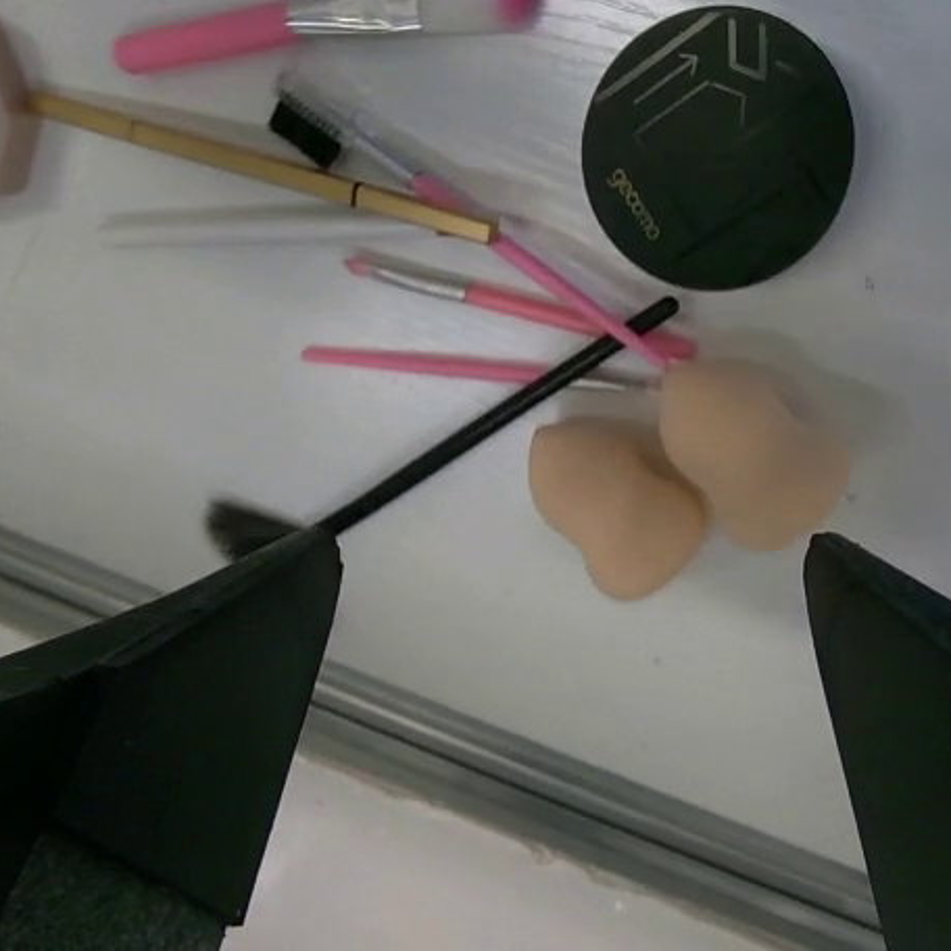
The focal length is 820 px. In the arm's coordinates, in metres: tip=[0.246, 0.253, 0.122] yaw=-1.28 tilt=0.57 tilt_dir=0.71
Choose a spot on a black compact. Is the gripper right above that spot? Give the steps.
Black compact: at (718, 138)
Where the gripper would land: (655, 413)
Error right in the image ≈ 0.016 m
Error up in the image ≈ 0.070 m
Image right, in the arm's axes = (cos(yaw), sin(yaw)) = (cos(-1.28), sin(-1.28)) = (0.287, -0.958)
Image up, in the arm's axes = (-sin(yaw), cos(yaw)) = (0.958, 0.287)
Move = error right × image right + error up × image up = 0.016 × (0.287, -0.958) + 0.070 × (0.958, 0.287) = (0.072, 0.005) m
New position = tip + move = (0.246, 0.253) + (0.072, 0.005) = (0.318, 0.258) m
Distance to move = √(0.072² + 0.005²) = 0.072 m
Lined up (within 0.02 m)? 0.072 ≥ 0.02, so no
